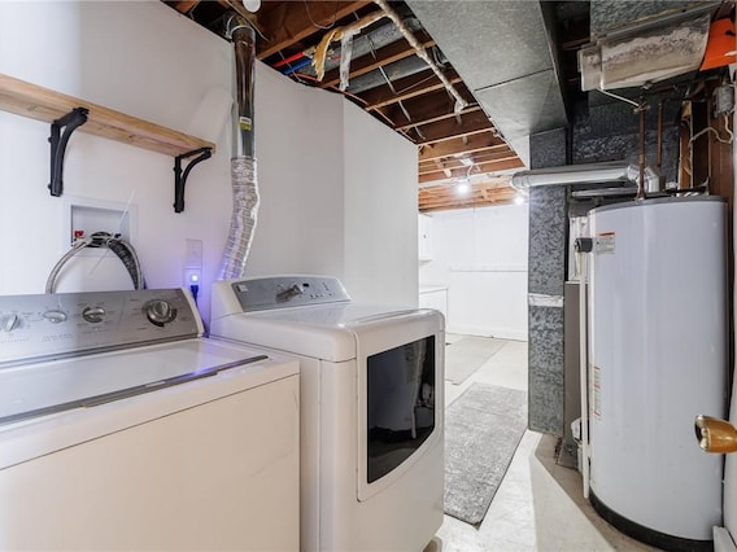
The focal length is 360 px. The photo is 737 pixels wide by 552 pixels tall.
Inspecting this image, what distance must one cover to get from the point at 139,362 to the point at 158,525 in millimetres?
443

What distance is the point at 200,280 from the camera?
5.47 feet

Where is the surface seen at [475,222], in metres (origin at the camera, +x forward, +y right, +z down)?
(6.53, 1.93, -0.98)

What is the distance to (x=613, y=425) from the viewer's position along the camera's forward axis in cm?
179

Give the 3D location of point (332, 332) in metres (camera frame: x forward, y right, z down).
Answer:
(1.06, -0.11, 0.17)

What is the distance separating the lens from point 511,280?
6205mm

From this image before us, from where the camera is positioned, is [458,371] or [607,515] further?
[458,371]

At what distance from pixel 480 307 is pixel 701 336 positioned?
4.96m

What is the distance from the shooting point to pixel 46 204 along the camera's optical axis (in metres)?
1.20

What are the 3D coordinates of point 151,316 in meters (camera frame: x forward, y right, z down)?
(1.24, -0.77, 0.14)

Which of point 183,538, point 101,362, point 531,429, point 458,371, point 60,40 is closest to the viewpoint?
point 183,538

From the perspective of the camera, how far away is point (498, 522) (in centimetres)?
182

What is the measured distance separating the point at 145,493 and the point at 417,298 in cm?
273

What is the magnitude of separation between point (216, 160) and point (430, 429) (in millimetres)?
1617

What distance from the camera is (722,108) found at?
1.72 m

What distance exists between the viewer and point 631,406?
1.72 metres

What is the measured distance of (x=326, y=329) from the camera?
1.08 meters

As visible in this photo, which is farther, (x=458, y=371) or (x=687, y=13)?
(x=458, y=371)

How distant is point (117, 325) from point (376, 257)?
1.82 meters

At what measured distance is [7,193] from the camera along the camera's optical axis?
1.11 m

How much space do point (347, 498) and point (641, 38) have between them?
2.16 meters

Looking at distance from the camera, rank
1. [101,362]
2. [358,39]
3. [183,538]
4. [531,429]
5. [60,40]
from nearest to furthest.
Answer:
[183,538] → [101,362] → [60,40] → [358,39] → [531,429]

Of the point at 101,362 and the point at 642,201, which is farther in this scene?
the point at 642,201
